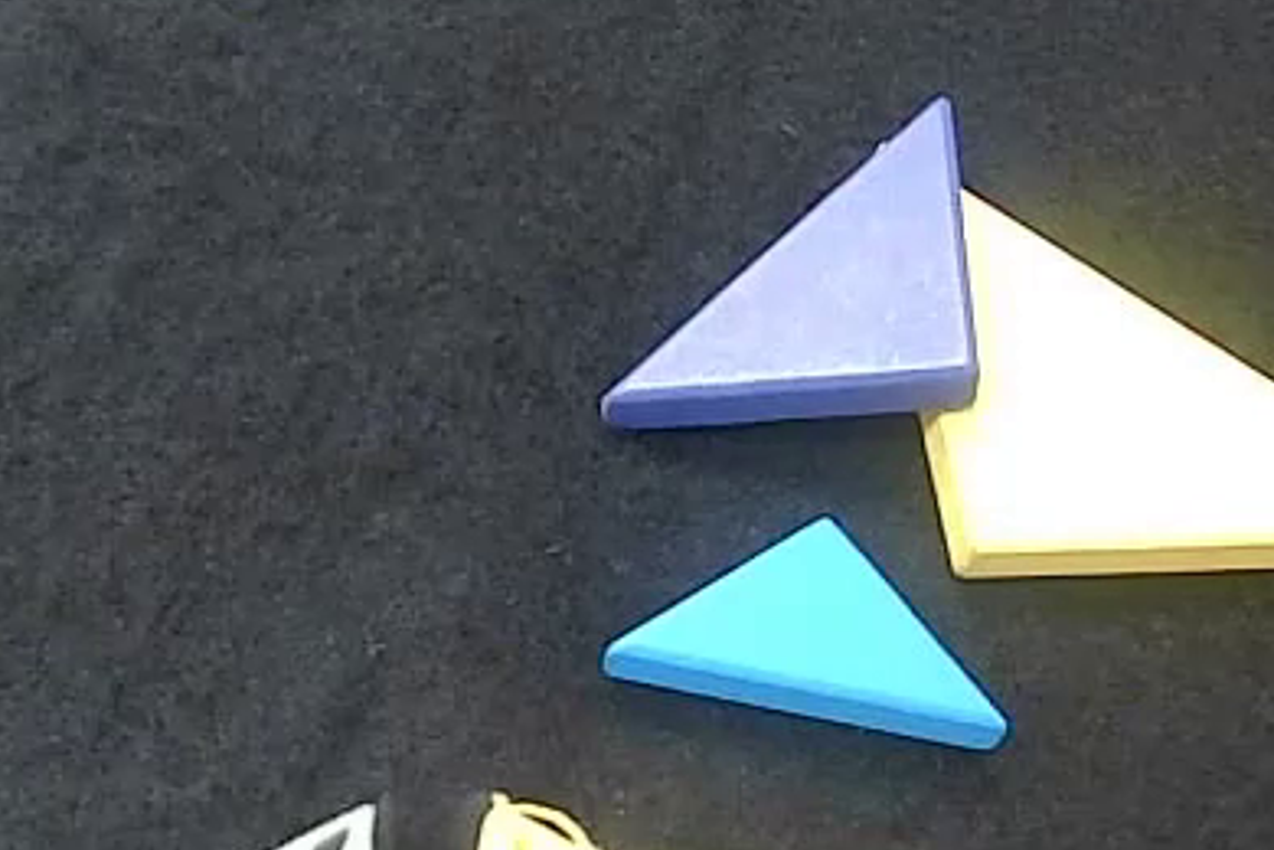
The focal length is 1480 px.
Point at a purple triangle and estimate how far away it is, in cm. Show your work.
Pixel: (821, 312)
Endpoints: (765, 248), (912, 411)
Size in pixels = √((912 − 765)² + (411 − 248)²) = 219 px
Physical size ≈ 3.0 cm
Depth = focal length × physical size / size in pixels = 1480 × 3.0 / 219 = 20.3 cm
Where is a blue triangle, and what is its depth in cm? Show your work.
Pixel: (805, 639)
Endpoints: (800, 717), (838, 524)
Size in pixels = √((838 − 800)² + (717 − 524)²) = 197 px
Physical size ≈ 2.5 cm
Depth = focal length × physical size / size in pixels = 1480 × 2.5 / 197 = 18.8 cm
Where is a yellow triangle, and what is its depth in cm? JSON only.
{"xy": [1148, 442], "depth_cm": 19.3}
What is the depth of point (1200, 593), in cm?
19.3
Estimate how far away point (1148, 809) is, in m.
0.18
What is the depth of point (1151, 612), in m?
0.19
